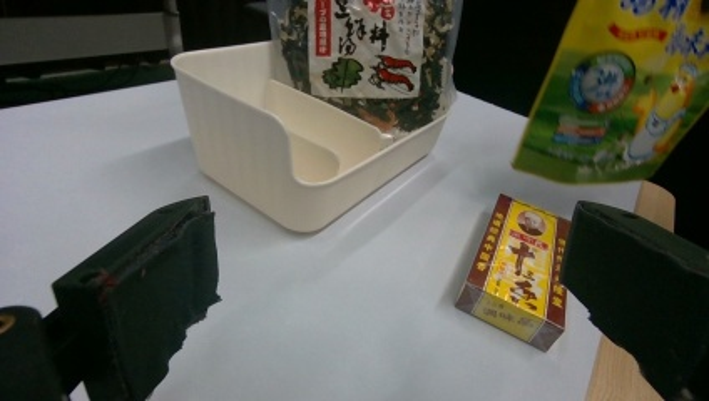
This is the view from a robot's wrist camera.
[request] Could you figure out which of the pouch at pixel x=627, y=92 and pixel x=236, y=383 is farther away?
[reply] the pouch at pixel x=627, y=92
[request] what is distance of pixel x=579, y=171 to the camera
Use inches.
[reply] about 11.9 inches
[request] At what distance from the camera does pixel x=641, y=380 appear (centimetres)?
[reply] about 21.6 centimetres
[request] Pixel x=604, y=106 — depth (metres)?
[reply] about 0.273 metres
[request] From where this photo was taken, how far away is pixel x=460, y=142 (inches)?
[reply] about 16.9 inches
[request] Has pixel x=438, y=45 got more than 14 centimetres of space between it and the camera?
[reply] yes
